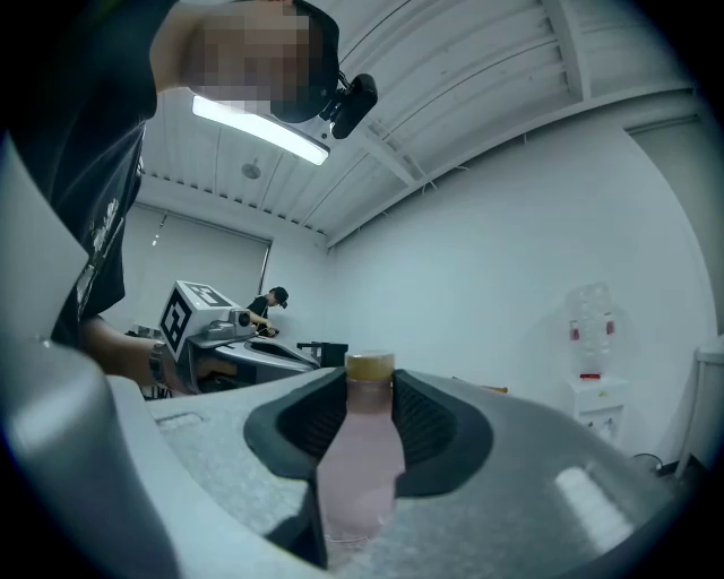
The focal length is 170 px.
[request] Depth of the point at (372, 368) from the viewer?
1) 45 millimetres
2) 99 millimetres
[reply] 2
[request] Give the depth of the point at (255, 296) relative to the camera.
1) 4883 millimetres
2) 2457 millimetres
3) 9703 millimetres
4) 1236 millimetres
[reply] 2
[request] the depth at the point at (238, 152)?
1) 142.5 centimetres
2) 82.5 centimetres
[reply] 1
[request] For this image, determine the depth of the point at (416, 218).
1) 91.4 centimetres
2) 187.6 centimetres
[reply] 2
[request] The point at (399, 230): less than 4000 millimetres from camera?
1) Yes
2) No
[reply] 1
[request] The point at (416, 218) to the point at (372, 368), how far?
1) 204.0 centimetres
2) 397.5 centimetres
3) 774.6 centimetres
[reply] 1
